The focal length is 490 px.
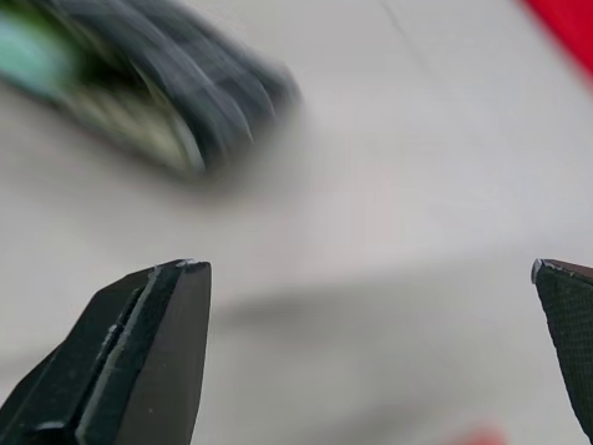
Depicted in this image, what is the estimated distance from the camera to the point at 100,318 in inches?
2.75

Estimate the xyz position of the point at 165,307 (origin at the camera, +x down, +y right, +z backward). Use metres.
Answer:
(0.012, -0.019, -0.073)

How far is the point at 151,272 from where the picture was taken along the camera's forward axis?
0.276 feet

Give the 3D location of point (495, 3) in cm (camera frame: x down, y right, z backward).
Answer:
(-17.5, 15.8, -38.3)

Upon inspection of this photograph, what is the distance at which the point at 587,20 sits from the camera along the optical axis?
38.9cm

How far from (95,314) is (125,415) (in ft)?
0.060

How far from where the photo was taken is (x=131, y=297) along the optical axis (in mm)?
74

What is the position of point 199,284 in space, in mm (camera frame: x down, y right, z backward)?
(12, -18, -92)

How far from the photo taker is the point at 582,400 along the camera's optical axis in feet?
0.270

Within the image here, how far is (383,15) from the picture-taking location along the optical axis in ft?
1.056

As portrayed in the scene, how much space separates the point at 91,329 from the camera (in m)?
0.068

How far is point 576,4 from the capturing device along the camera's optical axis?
394mm

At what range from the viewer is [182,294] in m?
0.081
